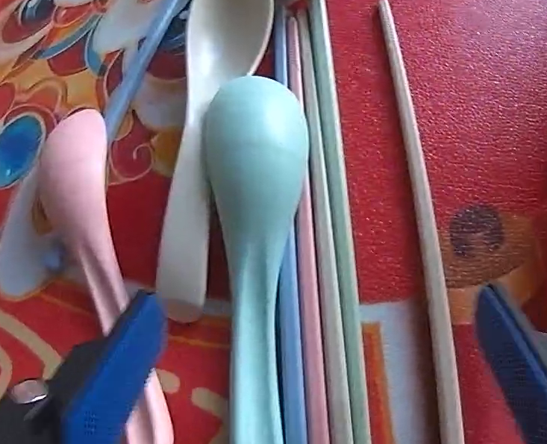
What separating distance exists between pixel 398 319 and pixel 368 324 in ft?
0.03

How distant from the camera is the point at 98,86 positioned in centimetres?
20.2

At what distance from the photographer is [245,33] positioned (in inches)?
7.18

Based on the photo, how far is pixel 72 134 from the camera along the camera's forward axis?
173 millimetres

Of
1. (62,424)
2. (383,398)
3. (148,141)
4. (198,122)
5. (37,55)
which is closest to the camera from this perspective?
(62,424)

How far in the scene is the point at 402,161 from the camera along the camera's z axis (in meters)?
0.17

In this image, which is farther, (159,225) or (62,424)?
(159,225)

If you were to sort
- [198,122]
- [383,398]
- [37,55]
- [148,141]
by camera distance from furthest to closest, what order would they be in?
[37,55] > [148,141] > [198,122] > [383,398]

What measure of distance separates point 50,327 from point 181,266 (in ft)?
0.23

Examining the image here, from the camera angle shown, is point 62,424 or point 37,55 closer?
point 62,424

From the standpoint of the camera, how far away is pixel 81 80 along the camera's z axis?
20.6cm

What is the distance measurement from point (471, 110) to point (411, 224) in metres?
0.05

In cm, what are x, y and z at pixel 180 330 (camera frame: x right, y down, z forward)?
(-3.3, 3.9, 15.9)

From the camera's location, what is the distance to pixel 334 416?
0.14 m

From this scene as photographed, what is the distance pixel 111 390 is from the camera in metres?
0.09

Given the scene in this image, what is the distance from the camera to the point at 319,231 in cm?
15.7

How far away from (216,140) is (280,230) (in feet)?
0.12

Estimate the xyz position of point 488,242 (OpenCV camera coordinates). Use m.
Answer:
(0.075, 0.008, 0.150)

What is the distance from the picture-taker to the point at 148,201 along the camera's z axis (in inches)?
7.00

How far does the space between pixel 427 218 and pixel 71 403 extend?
0.12 meters

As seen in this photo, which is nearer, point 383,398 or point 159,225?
point 383,398

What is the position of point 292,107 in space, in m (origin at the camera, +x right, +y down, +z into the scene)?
(0.006, -0.040, 0.157)

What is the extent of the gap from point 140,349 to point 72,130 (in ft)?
0.35
